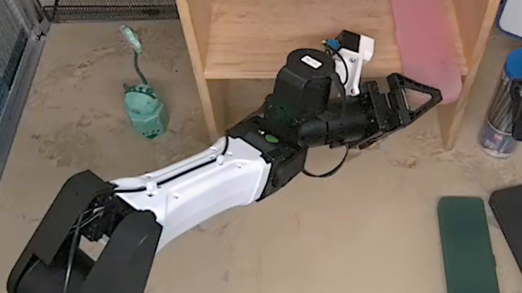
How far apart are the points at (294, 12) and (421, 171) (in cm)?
33.6
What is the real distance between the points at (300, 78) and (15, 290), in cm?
33.4
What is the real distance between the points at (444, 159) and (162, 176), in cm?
59.0
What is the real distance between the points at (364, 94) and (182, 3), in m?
0.250
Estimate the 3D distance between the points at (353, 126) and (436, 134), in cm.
34.0
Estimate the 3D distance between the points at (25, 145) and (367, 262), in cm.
60.4
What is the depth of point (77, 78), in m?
1.143
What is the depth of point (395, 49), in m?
0.883
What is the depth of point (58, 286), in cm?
49.1
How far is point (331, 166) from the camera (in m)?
0.765
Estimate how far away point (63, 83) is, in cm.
114.0
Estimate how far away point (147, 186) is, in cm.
52.6
